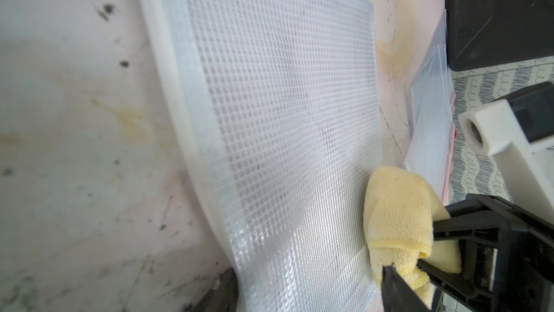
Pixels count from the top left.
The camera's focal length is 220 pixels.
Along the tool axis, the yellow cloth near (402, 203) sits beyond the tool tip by 0.06 m.
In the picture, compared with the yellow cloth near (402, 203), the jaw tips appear lower.
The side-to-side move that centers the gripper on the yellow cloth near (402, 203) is 0.06 m right.
